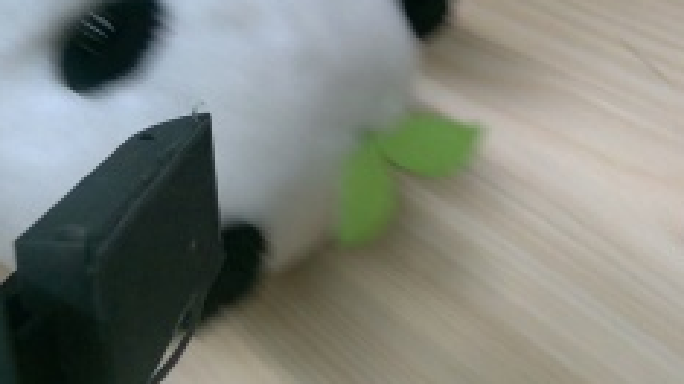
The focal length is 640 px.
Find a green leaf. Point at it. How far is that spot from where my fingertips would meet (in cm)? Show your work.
Where the fingertips would meet: pixel (447, 144), depth ≈ 11.2 cm
Green leaf: pixel (365, 187), depth ≈ 16.4 cm
Ahead = object depth - fingertip depth = 16.4 - 11.2 = 5.2 cm
Right of the fingertips ≈ -1.7 cm
Down from the fingertips ≈ 1.4 cm
Distance = √(ahead² + right² + down²) = √(5.2² + (-1.7)² + 1.4²) = 5.6 cm
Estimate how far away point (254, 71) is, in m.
0.142
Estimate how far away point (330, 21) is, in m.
0.152
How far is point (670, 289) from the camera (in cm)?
18.2
